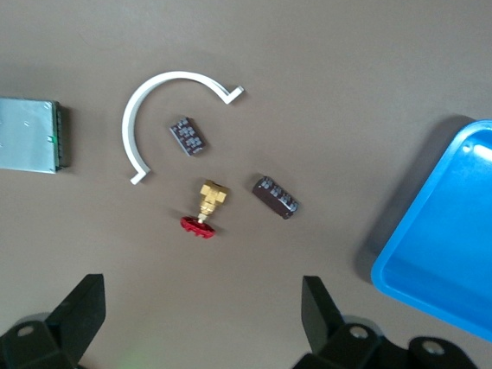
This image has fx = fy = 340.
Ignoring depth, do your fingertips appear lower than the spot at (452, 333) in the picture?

No.

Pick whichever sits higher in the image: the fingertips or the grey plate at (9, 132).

The grey plate at (9, 132).

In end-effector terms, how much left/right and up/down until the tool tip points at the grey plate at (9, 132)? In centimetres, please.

Left 28.3cm and up 8.3cm.

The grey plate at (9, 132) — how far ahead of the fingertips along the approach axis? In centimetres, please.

29.8cm.

